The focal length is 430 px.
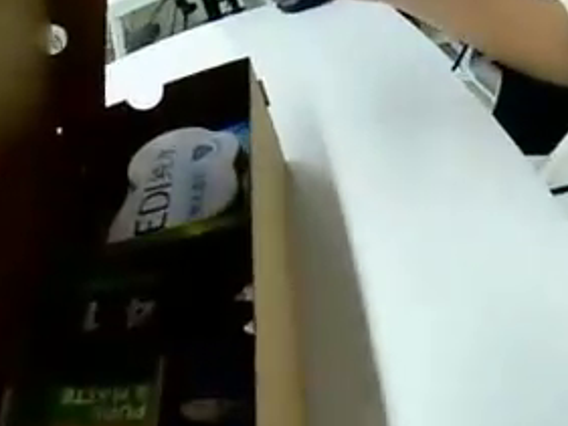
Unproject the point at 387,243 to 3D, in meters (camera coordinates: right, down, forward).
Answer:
(0.059, 0.016, 0.241)

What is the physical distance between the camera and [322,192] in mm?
287

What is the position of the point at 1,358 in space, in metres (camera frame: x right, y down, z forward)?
(-0.138, 0.062, 0.164)

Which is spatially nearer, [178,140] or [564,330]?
[564,330]

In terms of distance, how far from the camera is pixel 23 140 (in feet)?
0.707

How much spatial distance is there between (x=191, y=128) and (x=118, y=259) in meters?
0.107

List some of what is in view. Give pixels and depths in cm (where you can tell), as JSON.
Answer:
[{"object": "shoe box", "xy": [284, 408]}, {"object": "white table", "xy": [457, 289], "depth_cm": 20.6}, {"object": "soft white packet", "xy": [166, 182], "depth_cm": 22.8}]

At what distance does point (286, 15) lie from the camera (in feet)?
2.090

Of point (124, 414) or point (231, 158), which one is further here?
point (231, 158)

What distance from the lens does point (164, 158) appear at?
24.7cm

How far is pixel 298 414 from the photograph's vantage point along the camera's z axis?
0.156 metres

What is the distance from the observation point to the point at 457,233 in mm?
233

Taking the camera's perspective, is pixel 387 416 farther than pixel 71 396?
Yes

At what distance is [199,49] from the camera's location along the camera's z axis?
0.615 metres

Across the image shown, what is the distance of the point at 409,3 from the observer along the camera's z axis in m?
0.263

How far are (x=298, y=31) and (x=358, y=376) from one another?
19.49 inches

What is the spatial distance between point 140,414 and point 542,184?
0.266 meters

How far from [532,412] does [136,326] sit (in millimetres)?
176
